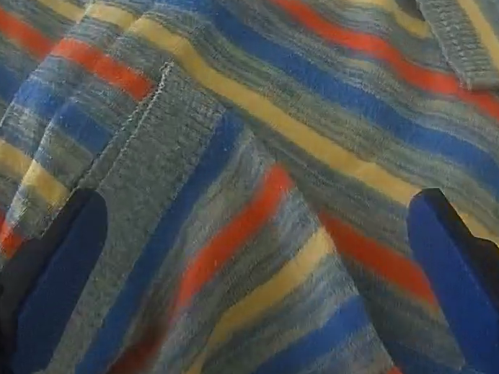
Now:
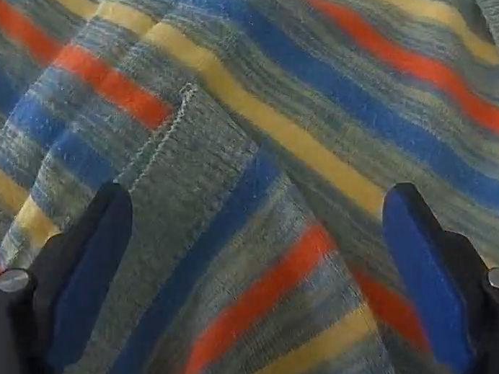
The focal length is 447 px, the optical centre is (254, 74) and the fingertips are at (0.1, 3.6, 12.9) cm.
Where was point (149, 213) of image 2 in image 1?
[139, 168]
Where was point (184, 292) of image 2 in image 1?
[172, 237]
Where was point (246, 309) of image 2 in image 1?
[225, 243]
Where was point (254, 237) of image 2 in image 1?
[228, 184]
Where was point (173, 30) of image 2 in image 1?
[151, 23]
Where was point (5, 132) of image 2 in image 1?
[11, 111]
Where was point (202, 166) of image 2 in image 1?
[180, 128]
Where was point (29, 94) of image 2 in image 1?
[31, 79]
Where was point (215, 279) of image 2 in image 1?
[197, 221]
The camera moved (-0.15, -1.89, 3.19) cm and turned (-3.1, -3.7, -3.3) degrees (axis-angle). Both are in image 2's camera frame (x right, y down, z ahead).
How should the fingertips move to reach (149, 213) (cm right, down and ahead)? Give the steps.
In image 1: (139, 168)
Lens distortion: small
Without the rotation = (139, 168) rotated by (3.1, 3.7, 3.3) degrees = (166, 136)
Parallax in y = 136 - 213 = -77 px
Pixels from centre = 136 - 74 = 62 px
Depth = (focal length * move down - pixels from centre * move ahead) / parallax = (447 * (-1.89) - 62 * 3.19) / (-77) = (-844.83 - 197.78) / (-77) = -1042.61 / (-77) = 13.5 cm
Right of the camera ≈ -3.3 cm
Down from the camera ≈ 4.5 cm
Offset = (right, down, depth) - fingertips = (-3.3, 4.5, 13.5) - (0.1, 3.6, 12.9) = (-3.4, 0.9, 0.6) cm
Between the fingers? maybe
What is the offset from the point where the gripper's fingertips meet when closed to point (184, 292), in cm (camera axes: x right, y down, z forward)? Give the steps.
In image 1: (172, 237)
Lens distortion: too large to triangulate
Depth ≈ 12.3 cm
Right of the camera ≈ -2.1 cm
Down from the camera ≈ 6.6 cm
Offset = (right, down, depth) - fingertips = (-2.1, 6.6, 12.3) - (0.1, 3.6, 12.9) = (-2.2, 3.0, -0.6) cm
Between the fingers? no
